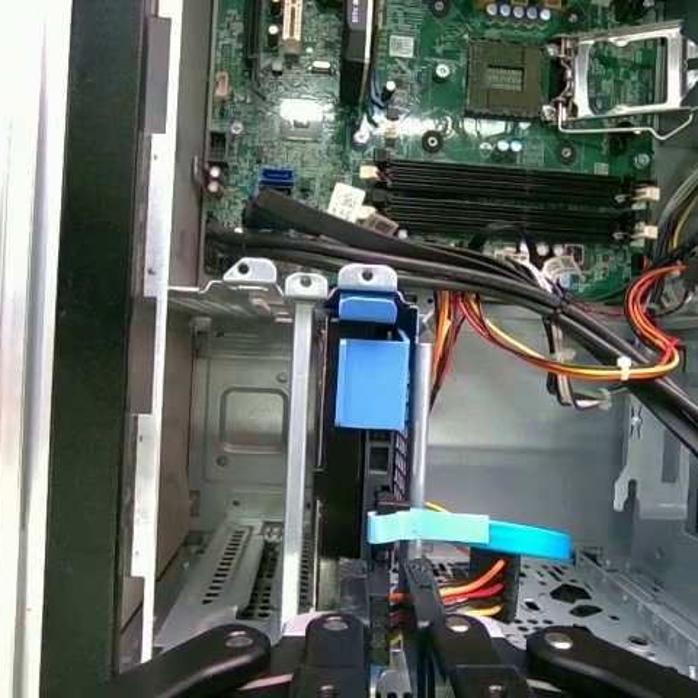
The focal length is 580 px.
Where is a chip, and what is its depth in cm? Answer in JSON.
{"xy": [505, 71], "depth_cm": 31.5}
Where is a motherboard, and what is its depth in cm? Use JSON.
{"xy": [391, 112], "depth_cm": 31.1}
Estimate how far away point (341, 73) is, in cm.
26.3
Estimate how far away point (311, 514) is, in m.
0.175
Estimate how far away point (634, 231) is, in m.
0.308
